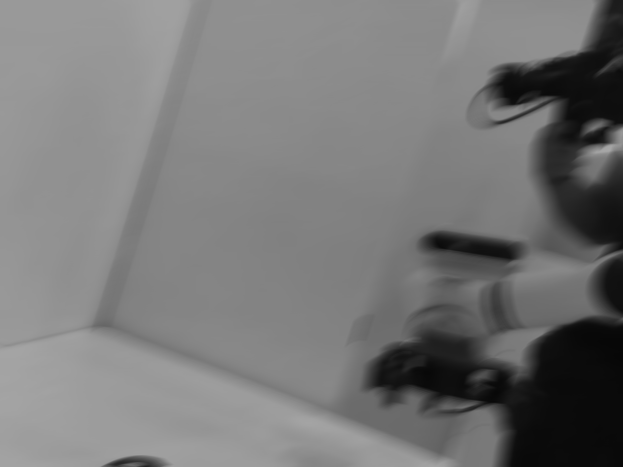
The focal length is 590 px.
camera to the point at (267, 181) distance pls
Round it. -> Around 37 inches
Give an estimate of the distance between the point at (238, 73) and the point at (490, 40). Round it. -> Around 53 inches
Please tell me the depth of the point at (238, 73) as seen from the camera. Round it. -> Around 37 inches
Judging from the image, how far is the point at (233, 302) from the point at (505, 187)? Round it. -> Around 53 inches
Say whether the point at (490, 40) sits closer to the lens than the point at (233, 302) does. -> No
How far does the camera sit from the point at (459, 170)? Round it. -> Around 79 inches
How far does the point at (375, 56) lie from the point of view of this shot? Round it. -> Around 36 inches
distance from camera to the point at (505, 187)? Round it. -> Around 79 inches
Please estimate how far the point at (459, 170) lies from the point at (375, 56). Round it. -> Around 47 inches
